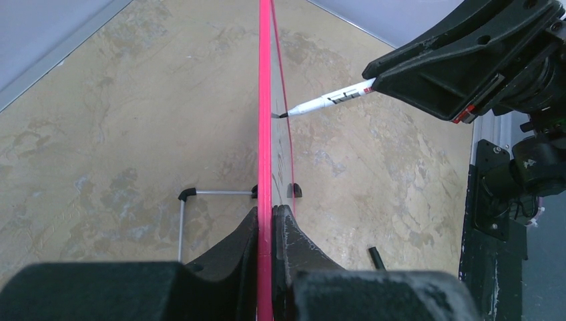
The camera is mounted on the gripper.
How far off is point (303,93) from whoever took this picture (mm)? 524 mm
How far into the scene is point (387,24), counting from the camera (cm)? 66.3 cm
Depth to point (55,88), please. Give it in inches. 16.2 in
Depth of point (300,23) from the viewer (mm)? 597 mm
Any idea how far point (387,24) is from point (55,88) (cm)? 65.9 cm
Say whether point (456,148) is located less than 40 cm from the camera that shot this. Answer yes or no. No
